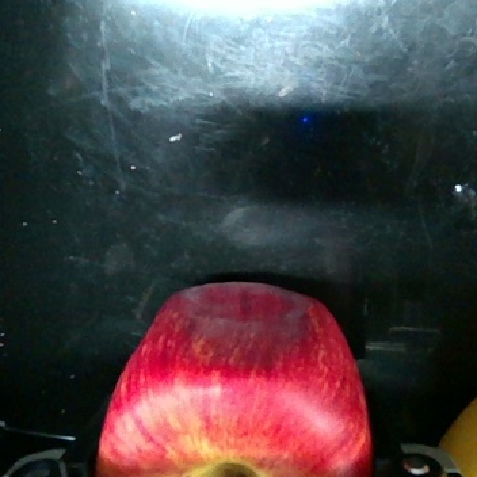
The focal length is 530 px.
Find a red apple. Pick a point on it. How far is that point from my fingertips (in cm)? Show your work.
Where the fingertips would meet: at (243, 414), depth ≈ 16.4 cm
Red apple: at (237, 420), depth ≈ 11.2 cm
Ahead = object depth - fingertip depth = 11.2 - 16.4 = -5.2 cm
Right of the fingertips ≈ 0.2 cm
Down from the fingertips ≈ -1.8 cm
Distance = √(ahead² + right² + down²) = √((-5.2)² + 0.2² + (-1.8)²) = 5.5 cm
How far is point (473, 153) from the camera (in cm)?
15.0
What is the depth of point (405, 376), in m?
0.173
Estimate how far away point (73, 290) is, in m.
0.175
